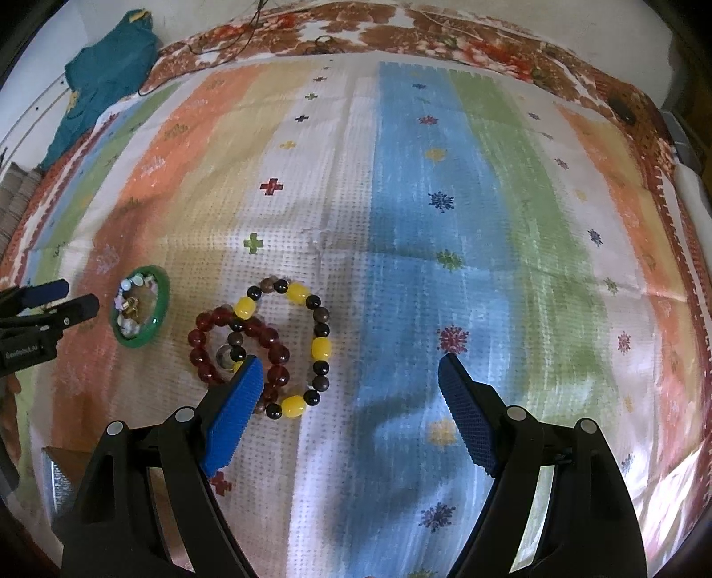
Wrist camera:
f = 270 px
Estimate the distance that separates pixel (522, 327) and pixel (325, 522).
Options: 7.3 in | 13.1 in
7.3 in
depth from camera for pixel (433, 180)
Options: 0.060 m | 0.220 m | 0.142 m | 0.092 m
0.220 m
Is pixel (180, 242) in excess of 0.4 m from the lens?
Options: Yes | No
No
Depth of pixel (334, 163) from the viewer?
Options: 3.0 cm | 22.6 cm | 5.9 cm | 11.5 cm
22.6 cm
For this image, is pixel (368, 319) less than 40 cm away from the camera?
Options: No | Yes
Yes
